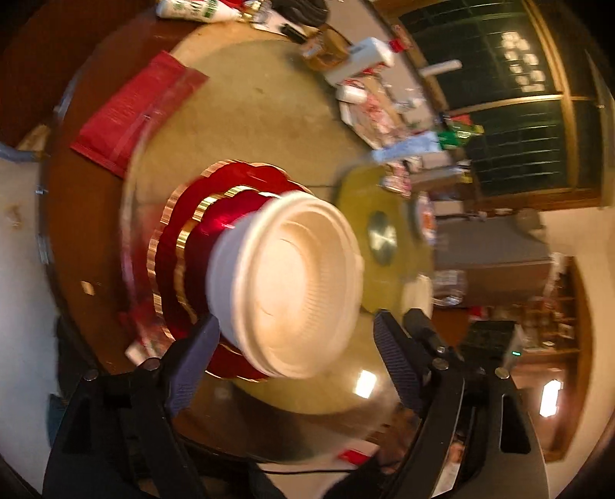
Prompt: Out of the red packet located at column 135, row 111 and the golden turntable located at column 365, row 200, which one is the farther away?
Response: golden turntable

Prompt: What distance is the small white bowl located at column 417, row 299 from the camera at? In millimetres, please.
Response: 616

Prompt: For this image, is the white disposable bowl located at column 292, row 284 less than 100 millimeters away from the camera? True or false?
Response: False.

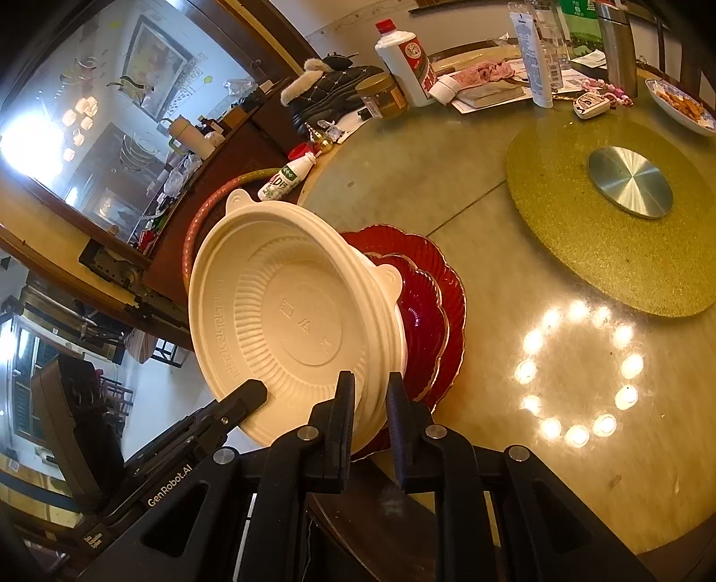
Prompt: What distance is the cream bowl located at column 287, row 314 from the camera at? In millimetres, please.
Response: 184

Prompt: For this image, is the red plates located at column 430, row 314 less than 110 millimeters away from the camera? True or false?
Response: False.

